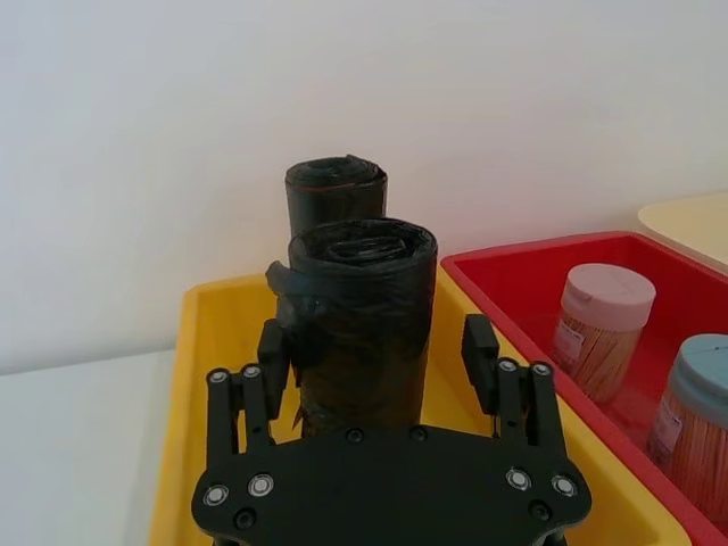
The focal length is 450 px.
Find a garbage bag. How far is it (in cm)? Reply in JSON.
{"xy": [355, 292], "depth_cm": 14.7}
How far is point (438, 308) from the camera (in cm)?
32.4
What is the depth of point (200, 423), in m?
0.232
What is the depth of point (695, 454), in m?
0.218
